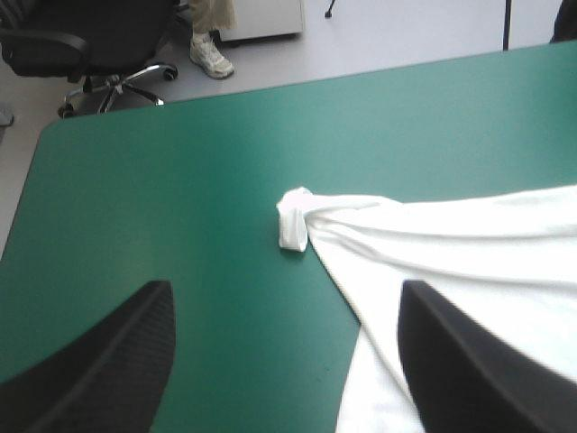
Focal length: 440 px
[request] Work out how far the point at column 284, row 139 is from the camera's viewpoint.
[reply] Roughly 0.611 m.
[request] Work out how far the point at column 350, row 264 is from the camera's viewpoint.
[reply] Roughly 0.484 m.
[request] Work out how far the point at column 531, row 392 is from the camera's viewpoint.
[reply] Roughly 0.068 m.
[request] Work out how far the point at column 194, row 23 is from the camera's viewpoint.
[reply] Roughly 1.940 m.
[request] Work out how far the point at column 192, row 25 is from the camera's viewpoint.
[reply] Roughly 2.165 m.
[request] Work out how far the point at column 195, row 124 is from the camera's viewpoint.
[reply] Roughly 0.652 m.
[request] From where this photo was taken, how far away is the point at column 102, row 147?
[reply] Roughly 0.646 m.
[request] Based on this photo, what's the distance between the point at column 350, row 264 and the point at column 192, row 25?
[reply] Roughly 1.972 m.
